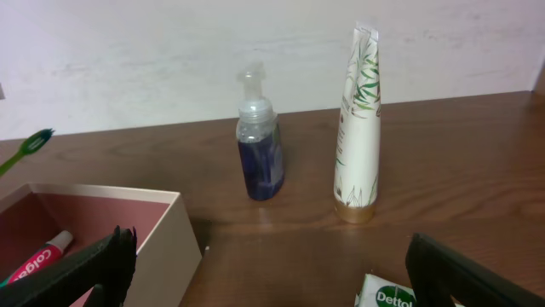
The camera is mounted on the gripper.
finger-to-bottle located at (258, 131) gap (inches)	9.4
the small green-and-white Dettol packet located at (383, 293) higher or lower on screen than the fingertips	lower
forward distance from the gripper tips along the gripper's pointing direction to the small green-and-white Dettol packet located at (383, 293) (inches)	3.1
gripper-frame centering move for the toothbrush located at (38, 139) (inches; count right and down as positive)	-8.7, 1.0
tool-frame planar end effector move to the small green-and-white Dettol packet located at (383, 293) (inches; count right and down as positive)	3.5, 4.7
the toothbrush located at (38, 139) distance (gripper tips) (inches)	10.9
